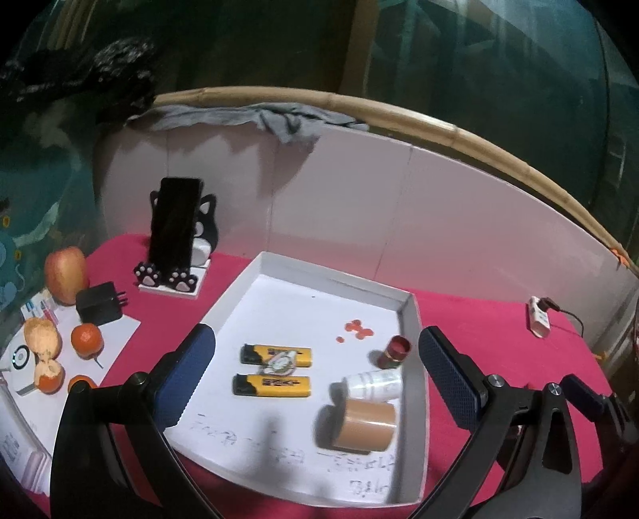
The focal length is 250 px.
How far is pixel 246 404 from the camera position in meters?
0.210

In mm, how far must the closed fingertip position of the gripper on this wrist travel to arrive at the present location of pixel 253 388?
140

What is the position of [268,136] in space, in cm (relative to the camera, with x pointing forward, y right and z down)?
(32.2, -7.0, -18.2)

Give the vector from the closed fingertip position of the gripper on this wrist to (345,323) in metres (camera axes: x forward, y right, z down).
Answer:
(0.205, 0.041, 0.053)

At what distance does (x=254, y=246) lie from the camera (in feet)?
1.358

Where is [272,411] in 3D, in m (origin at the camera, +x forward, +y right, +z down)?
(0.210, -0.044, 0.150)

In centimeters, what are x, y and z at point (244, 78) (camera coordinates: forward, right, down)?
(41.4, -15.8, -40.1)

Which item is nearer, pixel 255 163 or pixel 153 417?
pixel 153 417

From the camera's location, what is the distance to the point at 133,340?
0.231m

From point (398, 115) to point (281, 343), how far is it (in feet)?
1.221

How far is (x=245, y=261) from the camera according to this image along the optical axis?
0.419 metres

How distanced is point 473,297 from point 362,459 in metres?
0.411

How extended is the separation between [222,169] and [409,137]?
0.304 metres

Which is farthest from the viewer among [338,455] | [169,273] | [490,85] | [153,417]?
[490,85]

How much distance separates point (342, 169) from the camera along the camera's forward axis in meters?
0.343

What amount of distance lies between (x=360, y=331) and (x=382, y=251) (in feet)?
0.489

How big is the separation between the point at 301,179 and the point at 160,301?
27.5 cm

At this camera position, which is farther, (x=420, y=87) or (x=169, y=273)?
(x=420, y=87)

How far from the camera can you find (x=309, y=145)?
307 mm

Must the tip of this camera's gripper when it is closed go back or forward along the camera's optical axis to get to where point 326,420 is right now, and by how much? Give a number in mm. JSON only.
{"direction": "forward", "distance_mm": 79}

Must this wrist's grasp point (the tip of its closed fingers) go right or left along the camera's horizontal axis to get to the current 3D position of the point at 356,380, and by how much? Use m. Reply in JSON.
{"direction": "right", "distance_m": 0.041}

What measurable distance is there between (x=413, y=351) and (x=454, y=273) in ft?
0.710

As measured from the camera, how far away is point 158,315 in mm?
276

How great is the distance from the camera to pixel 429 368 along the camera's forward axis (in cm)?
9.3

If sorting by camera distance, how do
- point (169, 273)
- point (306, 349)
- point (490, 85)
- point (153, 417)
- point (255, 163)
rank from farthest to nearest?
point (490, 85) > point (255, 163) > point (169, 273) > point (306, 349) > point (153, 417)

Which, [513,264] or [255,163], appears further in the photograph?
[513,264]

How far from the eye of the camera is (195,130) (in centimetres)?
31.4
